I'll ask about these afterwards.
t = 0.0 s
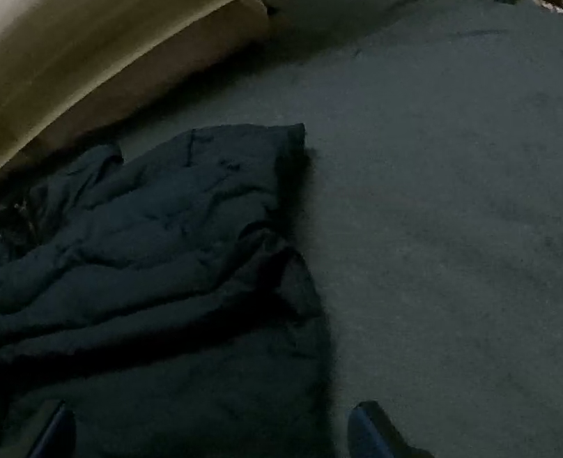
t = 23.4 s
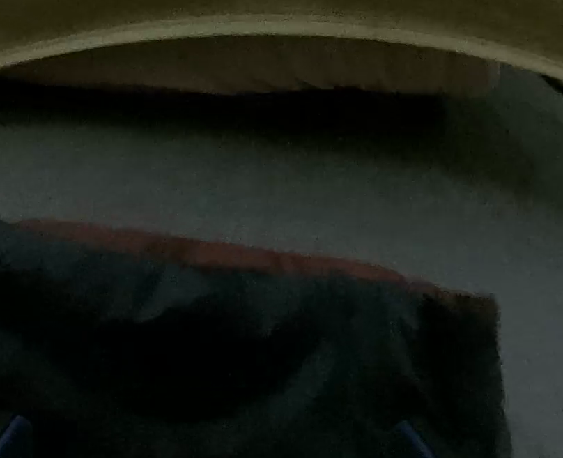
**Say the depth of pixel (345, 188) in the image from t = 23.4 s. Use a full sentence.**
Pixel (345, 188) in the image from t = 23.4 s appears at a camera distance of 0.349 m.

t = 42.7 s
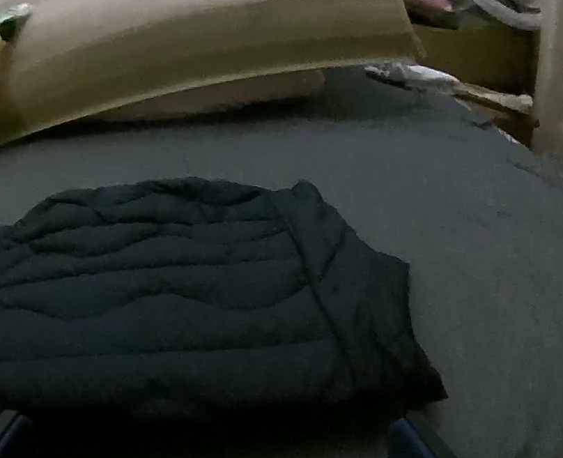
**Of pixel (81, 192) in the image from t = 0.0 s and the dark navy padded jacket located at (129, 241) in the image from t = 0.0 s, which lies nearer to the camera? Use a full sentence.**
Between the dark navy padded jacket located at (129, 241) in the image from t = 0.0 s and pixel (81, 192) in the image from t = 0.0 s, the nearer to the camera turns out to be the dark navy padded jacket located at (129, 241) in the image from t = 0.0 s.

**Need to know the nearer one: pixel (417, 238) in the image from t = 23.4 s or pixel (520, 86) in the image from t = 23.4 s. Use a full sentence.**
Pixel (417, 238) in the image from t = 23.4 s and pixel (520, 86) in the image from t = 23.4 s differ in depth, and the closer of them is pixel (417, 238) in the image from t = 23.4 s.

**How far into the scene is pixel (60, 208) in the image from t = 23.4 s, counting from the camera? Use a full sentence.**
As far as I can tell, pixel (60, 208) in the image from t = 23.4 s is 0.290 m from the camera.

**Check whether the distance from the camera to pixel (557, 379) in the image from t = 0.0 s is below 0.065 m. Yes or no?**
No

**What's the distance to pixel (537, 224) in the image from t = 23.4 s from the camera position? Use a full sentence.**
The depth of pixel (537, 224) in the image from t = 23.4 s is 0.372 m.

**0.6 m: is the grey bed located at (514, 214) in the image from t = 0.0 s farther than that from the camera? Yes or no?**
No

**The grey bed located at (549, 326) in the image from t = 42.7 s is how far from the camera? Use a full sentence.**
The grey bed located at (549, 326) in the image from t = 42.7 s has a depth from the camera of 0.384 m.

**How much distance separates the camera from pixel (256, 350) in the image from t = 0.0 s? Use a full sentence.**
The range from the camera to pixel (256, 350) in the image from t = 0.0 s is 0.215 m.

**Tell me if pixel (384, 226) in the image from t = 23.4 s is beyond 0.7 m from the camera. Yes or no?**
No

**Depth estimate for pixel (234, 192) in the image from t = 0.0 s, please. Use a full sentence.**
Seen from the camera, pixel (234, 192) in the image from t = 0.0 s lies at a depth of 0.288 m.

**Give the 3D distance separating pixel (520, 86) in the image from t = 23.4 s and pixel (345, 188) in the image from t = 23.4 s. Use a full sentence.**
The Euclidean distance from pixel (520, 86) in the image from t = 23.4 s to pixel (345, 188) in the image from t = 23.4 s measures 0.529 m.

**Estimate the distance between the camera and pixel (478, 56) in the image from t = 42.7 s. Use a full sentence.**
As far as I can tell, pixel (478, 56) in the image from t = 42.7 s is 1.380 m from the camera.

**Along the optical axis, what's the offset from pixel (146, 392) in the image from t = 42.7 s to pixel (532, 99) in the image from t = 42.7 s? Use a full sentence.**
Pixel (532, 99) in the image from t = 42.7 s sits deeper in the scene than pixel (146, 392) in the image from t = 42.7 s, by 1.170 m.

